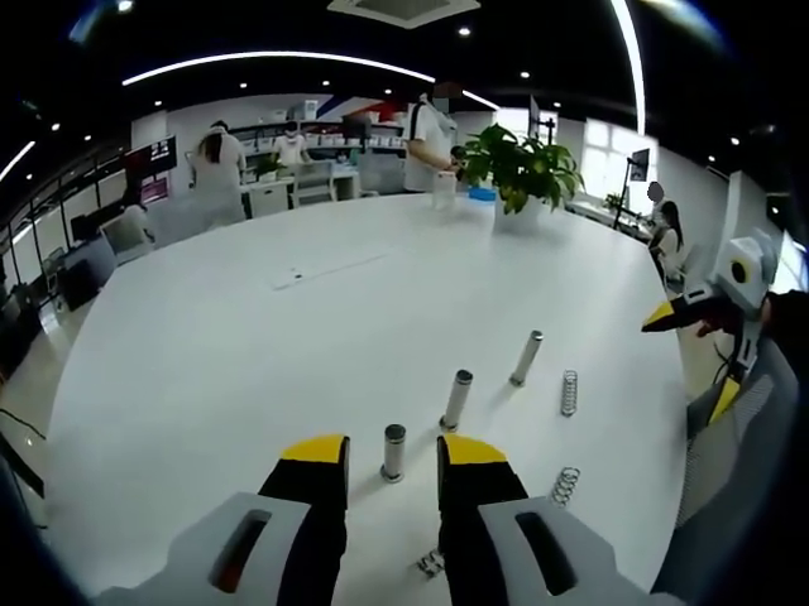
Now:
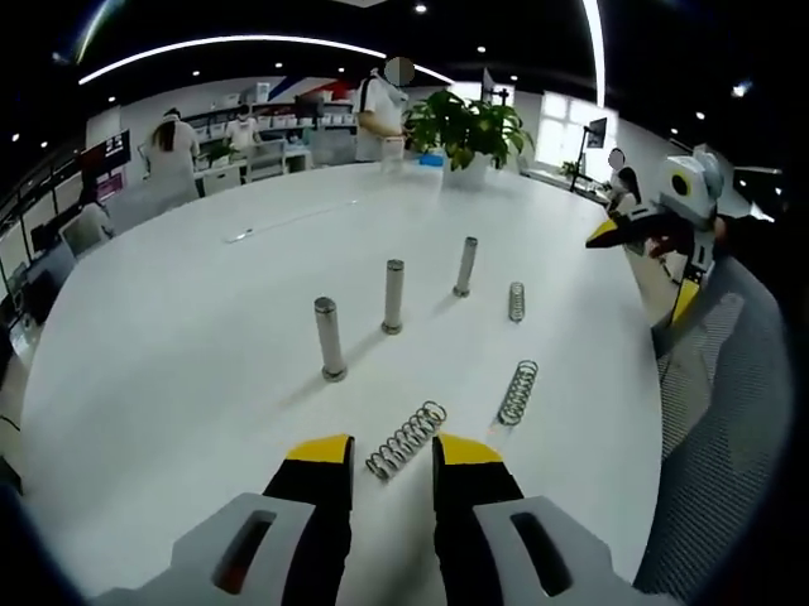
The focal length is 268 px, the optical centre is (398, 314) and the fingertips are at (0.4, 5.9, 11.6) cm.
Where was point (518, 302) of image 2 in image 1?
[571, 393]
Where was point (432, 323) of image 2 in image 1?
[489, 419]
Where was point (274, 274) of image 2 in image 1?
[326, 340]
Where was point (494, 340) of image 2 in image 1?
[544, 439]
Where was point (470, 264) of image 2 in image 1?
[531, 357]
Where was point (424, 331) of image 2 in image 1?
[479, 428]
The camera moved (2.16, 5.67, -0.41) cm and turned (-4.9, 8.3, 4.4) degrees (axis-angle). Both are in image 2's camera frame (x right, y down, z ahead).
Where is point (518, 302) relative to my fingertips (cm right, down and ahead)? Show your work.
In image 1: (571, 393)
Lens distortion: too large to triangulate
Depth ~ 24.5 cm
Right of the camera ~ 11.9 cm
Down from the camera ~ -1.2 cm
Offset = (right, down, depth) - fingertips = (11.9, -1.2, 24.5) - (0.4, 5.9, 11.6) = (11.5, -7.1, 12.9) cm
Between the fingers? no
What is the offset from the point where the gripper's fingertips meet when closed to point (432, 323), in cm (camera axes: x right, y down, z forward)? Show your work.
In image 1: (489, 419)
Lens distortion: too large to triangulate
Depth ~ 22.3 cm
Right of the camera = (x - centre x) * depth / focal length = (432 - 398) * 22.3 / 268 = 2.8 cm
Down from the camera = (y - centre y) * depth / focal length = (323 - 314) * 22.3 / 268 = 0.7 cm
Offset = (right, down, depth) - fingertips = (2.8, 0.7, 22.3) - (0.4, 5.9, 11.6) = (2.4, -5.2, 10.7) cm
Between the fingers? no
